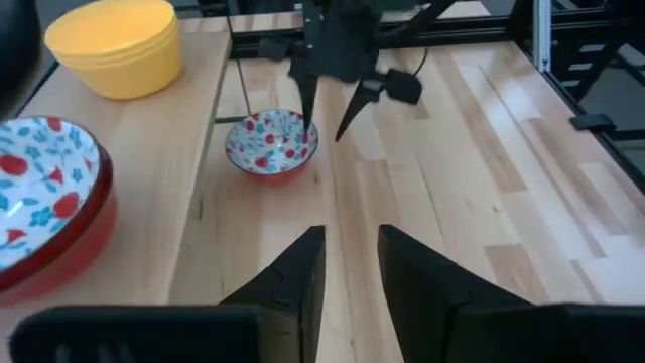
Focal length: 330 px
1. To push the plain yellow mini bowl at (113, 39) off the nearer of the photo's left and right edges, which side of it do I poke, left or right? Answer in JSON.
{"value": "right"}
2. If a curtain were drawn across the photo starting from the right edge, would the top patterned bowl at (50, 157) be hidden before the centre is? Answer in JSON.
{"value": "no"}
